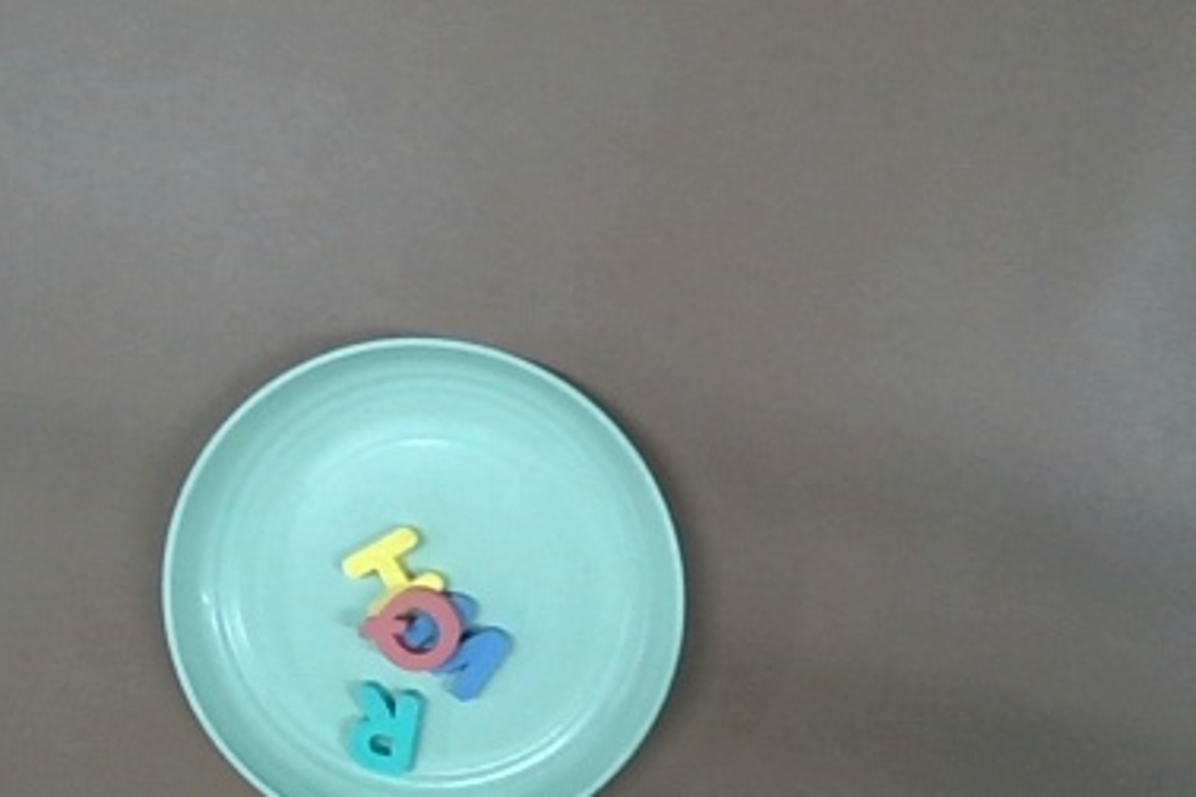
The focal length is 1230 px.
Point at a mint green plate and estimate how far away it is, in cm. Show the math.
Location: (463, 444)
Opposite edges: (166, 594), (681, 594)
Size in the image = 681 - 166 = 515 px
Physical size ≈ 19.8 cm
Depth = focal length × physical size / size in the image = 1230 × 19.8 / 515 = 47.3 cm
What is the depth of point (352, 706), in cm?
49.4
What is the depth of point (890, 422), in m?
0.48
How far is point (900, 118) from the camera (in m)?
0.47
